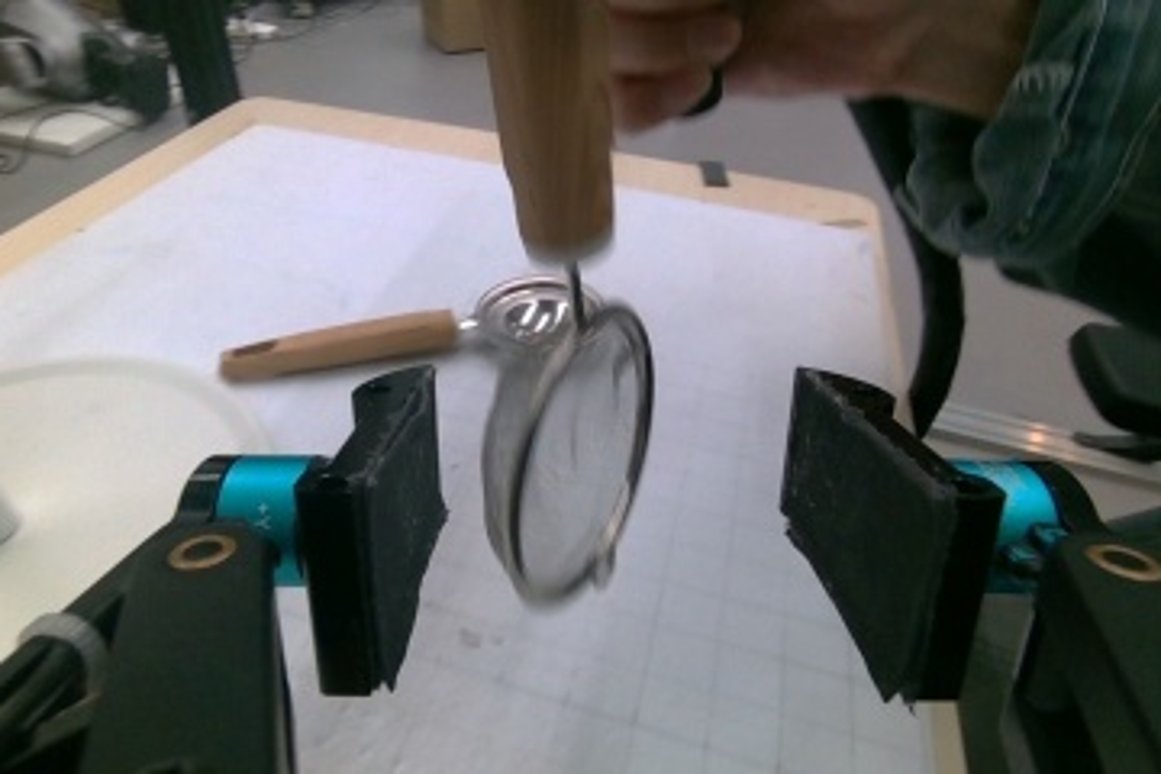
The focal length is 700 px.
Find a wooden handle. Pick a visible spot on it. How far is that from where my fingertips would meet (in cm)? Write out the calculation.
Where the fingertips would meet: pixel (605, 432), depth ≈ 11.4 cm
Wooden handle: pixel (424, 330), depth ≈ 36.1 cm
Forward = object depth − fingertip depth = 36.1 − 11.4 = 24.7 cm
Right of the fingertips ≈ -7.2 cm
Down from the fingertips ≈ -3.6 cm
Total distance = √(forward² + right² + down²) = √(24.7² + (-7.2)² + (-3.6)²) = 26.0 cm
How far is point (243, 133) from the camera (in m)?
0.57
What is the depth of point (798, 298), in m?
0.43
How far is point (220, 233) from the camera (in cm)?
45.5
